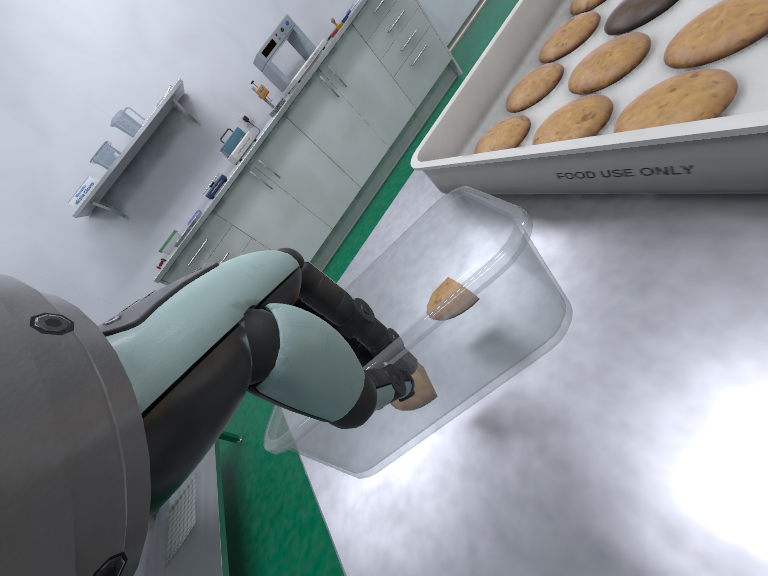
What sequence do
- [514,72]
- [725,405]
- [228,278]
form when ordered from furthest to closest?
[514,72] > [725,405] > [228,278]

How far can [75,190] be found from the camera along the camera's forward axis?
210.9cm

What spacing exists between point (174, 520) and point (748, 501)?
230.0 cm

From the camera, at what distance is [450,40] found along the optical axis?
124.83 inches

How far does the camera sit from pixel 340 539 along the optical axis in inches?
9.36

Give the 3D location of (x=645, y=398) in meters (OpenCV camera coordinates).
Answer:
(0.132, 0.056, 0.158)

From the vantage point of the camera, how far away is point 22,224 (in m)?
2.028

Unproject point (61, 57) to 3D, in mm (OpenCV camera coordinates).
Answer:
(-1985, -1418, 1934)

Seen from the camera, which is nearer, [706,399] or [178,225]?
[706,399]

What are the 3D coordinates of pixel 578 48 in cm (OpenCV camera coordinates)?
(21.4, -26.3, 34.5)

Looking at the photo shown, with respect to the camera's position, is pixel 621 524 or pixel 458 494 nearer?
pixel 621 524

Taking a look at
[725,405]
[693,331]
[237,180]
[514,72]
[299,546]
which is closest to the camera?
[725,405]

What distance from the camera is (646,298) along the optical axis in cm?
18.1

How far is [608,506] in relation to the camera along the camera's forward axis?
14.8 cm

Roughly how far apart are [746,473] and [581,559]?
0.077 metres

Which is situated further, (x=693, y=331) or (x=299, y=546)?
(x=299, y=546)

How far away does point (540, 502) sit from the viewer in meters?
0.166

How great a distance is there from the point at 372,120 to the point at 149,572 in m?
3.025

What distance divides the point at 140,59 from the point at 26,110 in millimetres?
734

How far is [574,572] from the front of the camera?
0.144 m

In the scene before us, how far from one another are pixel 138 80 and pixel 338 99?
4.410 ft

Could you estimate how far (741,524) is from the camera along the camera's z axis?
12.0 centimetres

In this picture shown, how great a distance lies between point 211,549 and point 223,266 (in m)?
1.791
